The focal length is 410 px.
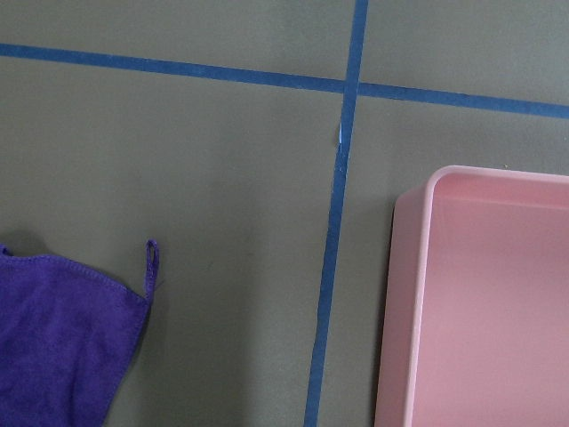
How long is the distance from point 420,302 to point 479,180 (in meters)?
0.08

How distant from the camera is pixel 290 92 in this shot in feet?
1.06

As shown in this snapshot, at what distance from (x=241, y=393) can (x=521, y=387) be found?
0.21 m

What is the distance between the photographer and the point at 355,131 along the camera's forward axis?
1.057ft

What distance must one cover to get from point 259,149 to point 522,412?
11.19 inches

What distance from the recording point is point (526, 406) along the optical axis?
310mm

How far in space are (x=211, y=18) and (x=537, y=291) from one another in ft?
1.07

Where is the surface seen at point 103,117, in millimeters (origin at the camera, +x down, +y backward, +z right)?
(-75, -325, -144)

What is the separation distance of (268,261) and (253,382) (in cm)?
9.7

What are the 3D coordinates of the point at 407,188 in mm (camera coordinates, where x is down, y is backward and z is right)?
(-19, -321, 95)

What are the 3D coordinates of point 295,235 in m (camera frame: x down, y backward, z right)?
(0.018, -0.324, 0.008)

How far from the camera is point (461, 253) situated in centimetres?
31.2

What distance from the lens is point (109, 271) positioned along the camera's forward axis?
327mm

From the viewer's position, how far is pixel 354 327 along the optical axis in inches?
12.70

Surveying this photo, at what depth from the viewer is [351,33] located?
322mm

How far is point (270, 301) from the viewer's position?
0.32 meters

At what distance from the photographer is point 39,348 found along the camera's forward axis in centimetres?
32.4

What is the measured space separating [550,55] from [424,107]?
0.11 meters
